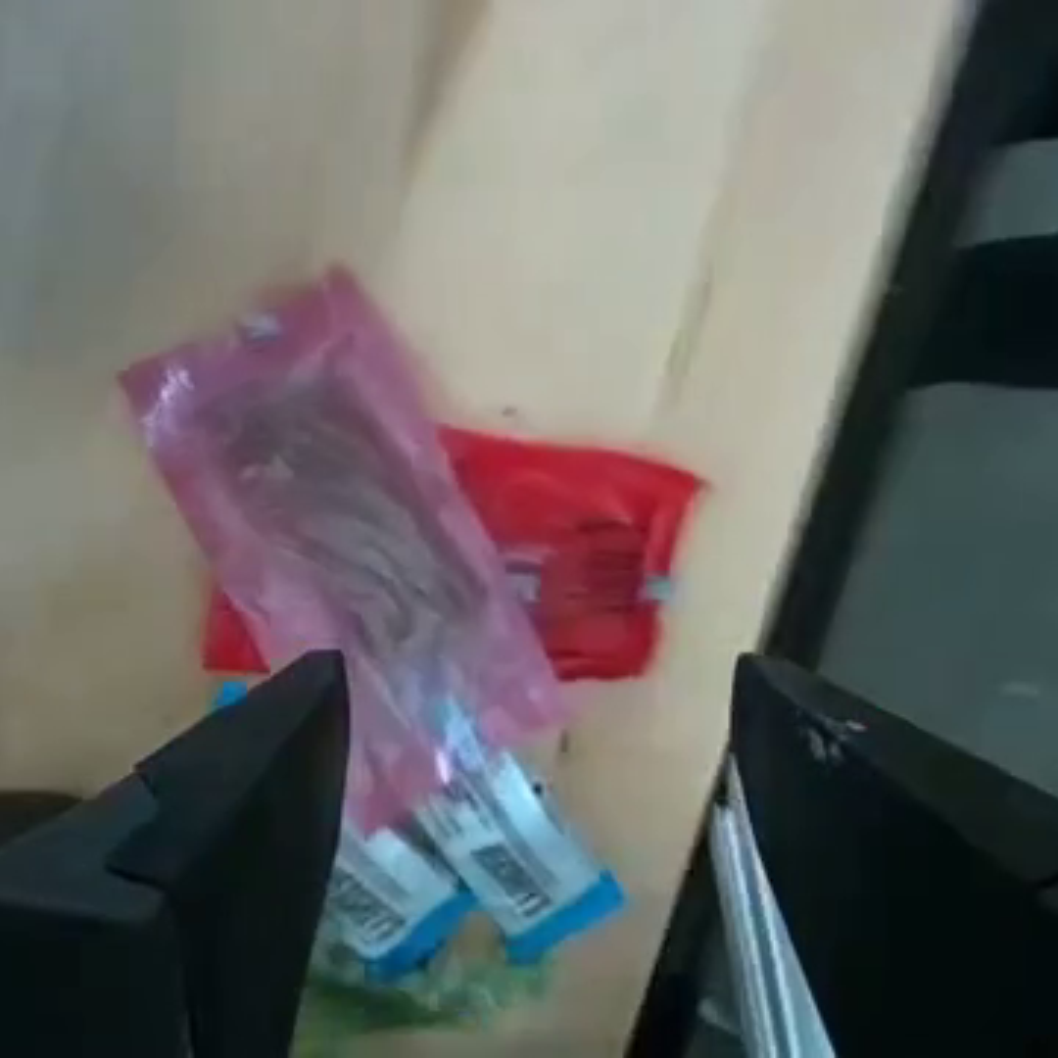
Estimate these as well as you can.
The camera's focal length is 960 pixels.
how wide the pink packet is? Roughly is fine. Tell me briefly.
About 2 inches, judging by the image.
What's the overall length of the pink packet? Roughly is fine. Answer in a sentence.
It's 4 inches long.
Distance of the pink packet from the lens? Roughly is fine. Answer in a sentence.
I'd estimate 8 inches.
